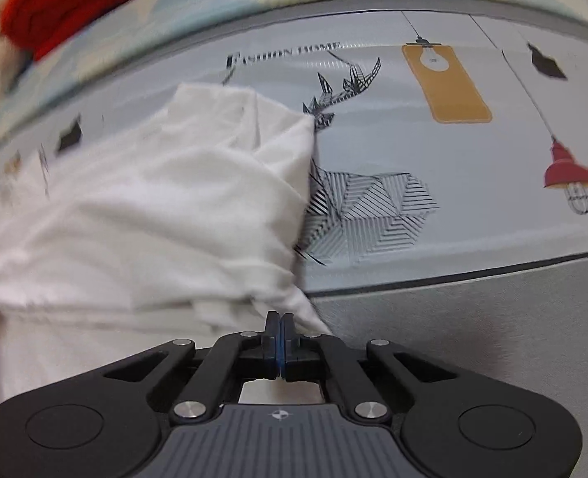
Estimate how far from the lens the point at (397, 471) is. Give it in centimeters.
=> 3.9
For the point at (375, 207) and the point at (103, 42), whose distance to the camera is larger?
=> point at (103, 42)
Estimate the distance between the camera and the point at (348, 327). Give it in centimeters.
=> 17.7
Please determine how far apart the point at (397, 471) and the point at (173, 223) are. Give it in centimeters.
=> 17.2
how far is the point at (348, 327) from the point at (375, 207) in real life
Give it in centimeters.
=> 8.1
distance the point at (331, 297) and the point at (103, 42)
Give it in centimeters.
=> 56.7
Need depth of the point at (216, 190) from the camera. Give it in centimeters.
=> 18.0
